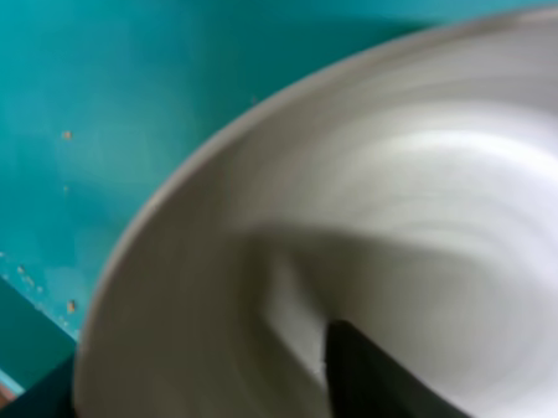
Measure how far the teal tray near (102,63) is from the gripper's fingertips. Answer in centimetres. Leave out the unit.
7.2
